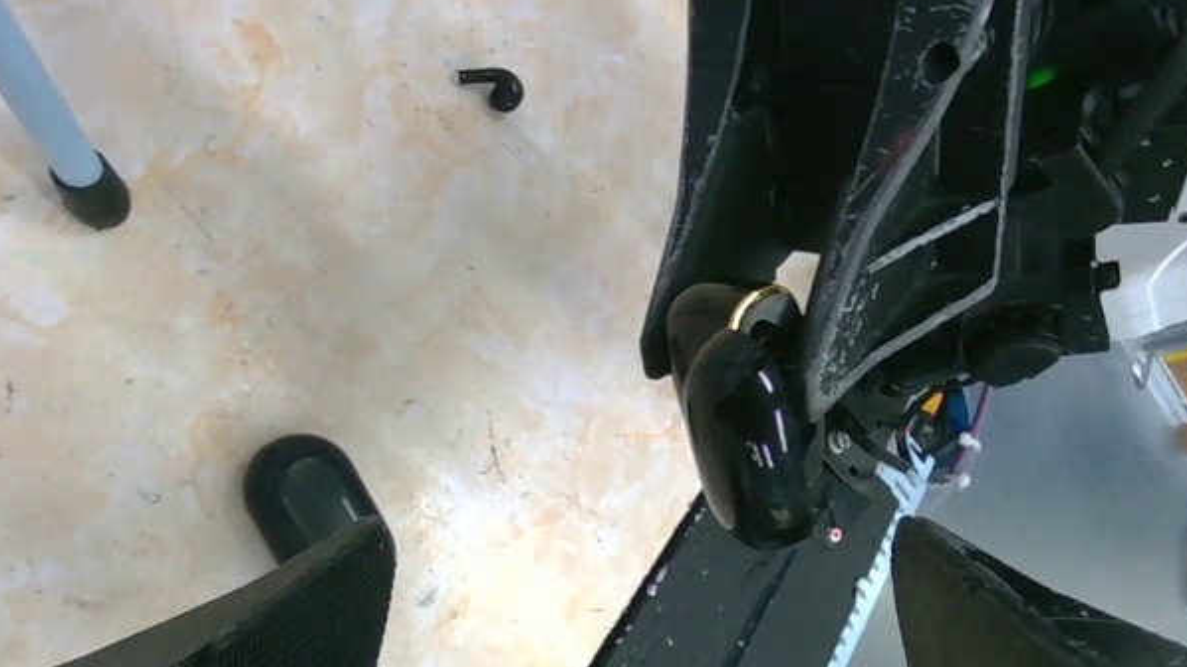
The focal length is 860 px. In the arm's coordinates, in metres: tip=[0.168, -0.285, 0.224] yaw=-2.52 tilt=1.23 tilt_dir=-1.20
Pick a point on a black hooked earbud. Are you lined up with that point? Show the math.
Black hooked earbud: at (503, 100)
Spot straight below the gripper: (314, 608)
Gap right in the picture: about 0.056 m
Gap up in the picture: about 0.233 m
Picture right, in the arm's axes = (cos(yaw), sin(yaw)) = (cos(-2.52), sin(-2.52)) = (-0.813, -0.582)
Picture up, in the arm's axes = (-sin(yaw), cos(yaw)) = (0.582, -0.813)
Move = gap right * picture right + gap up * picture up = 0.056 * (-0.813, -0.582) + 0.233 * (0.582, -0.813) = (0.090, -0.222) m
Target = tip + move = (0.168, -0.285) + (0.090, -0.222) = (0.258, -0.507) m
Length of the move = sqrt(0.090^2 + (-0.222)^2) = 0.240 m
Lined up (within 0.02 m)? 0.240 >= 0.02, so no
